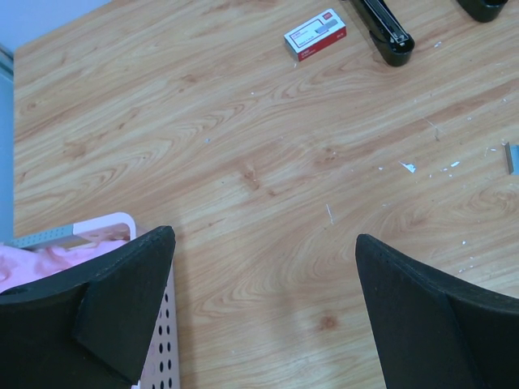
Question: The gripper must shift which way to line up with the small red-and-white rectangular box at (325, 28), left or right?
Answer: right

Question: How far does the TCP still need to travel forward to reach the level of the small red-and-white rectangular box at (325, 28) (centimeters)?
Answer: 32.9 centimeters

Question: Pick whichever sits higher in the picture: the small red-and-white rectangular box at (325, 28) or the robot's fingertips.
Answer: the small red-and-white rectangular box at (325, 28)

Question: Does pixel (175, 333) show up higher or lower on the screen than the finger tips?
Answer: lower

